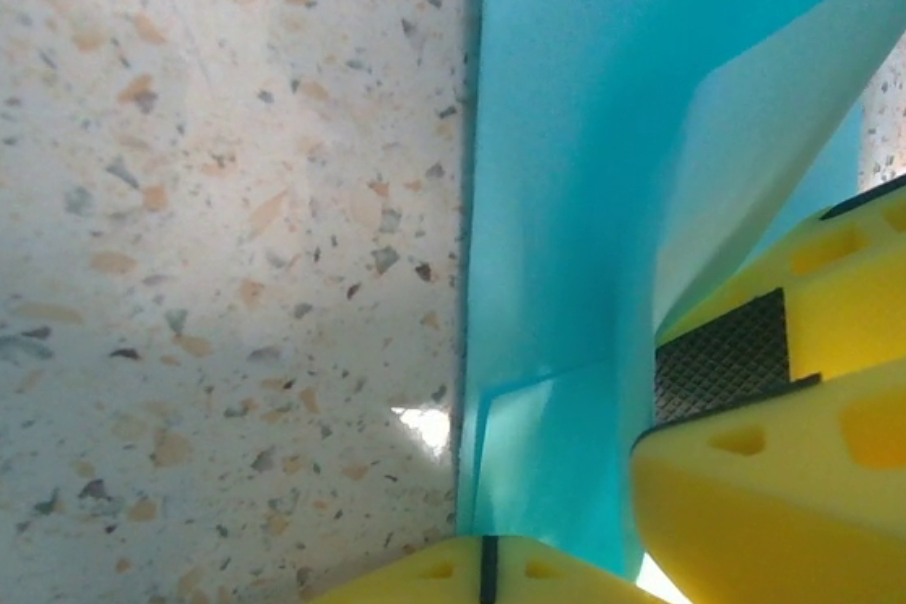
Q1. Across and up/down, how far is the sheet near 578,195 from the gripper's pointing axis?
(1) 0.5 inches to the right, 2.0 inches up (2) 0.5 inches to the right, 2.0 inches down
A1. 1

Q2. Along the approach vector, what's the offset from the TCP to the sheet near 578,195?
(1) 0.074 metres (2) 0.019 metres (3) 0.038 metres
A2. 2

